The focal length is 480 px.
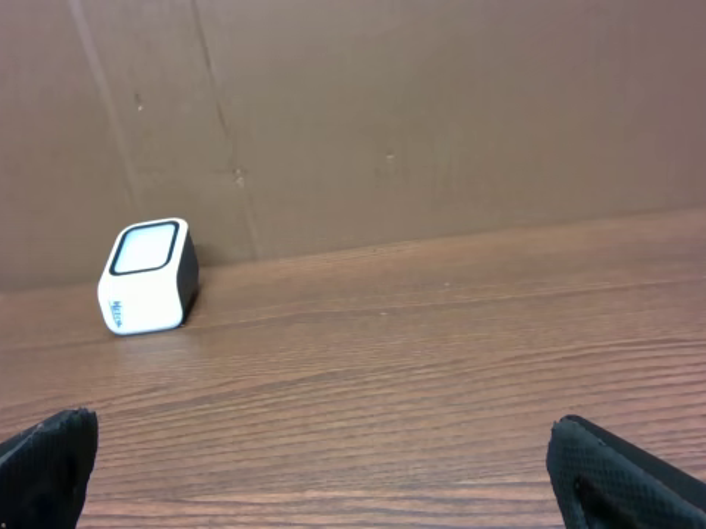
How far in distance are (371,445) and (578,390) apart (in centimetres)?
15.6

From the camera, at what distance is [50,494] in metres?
0.08

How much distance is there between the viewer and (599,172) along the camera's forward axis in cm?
60.1

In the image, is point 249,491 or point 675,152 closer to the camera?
point 249,491

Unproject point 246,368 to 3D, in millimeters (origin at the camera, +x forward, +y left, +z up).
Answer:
(432, 98, -95)

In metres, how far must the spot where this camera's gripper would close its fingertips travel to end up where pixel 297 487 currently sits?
0.24

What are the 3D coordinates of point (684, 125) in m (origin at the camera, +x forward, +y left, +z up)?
(0.576, -0.385, 0.162)

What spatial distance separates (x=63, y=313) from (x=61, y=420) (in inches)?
23.38

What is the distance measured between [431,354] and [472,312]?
0.08 m

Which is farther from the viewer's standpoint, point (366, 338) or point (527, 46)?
point (527, 46)

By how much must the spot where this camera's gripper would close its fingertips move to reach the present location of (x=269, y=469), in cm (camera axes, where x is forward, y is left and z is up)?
(22.9, 5.1, -10.6)

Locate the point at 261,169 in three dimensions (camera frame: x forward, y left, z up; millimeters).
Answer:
(602, 118, 121)

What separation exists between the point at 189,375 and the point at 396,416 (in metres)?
0.20

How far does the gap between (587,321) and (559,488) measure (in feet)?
1.23

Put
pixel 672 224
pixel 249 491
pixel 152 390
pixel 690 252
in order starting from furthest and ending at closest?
pixel 672 224 > pixel 690 252 > pixel 152 390 > pixel 249 491

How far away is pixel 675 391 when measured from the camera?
34.3 cm

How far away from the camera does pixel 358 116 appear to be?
1.883 ft

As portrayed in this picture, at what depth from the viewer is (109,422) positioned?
386mm

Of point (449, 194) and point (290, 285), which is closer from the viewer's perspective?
point (290, 285)

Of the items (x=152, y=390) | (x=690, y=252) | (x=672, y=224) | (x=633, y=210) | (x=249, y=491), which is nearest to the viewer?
(x=249, y=491)

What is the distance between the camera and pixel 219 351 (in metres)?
0.46

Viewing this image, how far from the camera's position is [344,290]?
1.769ft

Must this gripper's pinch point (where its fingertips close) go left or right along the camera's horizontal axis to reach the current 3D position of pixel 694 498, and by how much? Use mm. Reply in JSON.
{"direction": "right", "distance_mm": 50}

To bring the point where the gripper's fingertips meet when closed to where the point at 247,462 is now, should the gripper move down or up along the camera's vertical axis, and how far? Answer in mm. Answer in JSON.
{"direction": "down", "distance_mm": 105}

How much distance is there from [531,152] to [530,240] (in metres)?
0.11

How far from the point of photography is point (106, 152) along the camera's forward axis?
59.3 centimetres

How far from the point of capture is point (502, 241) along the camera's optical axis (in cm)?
60.0
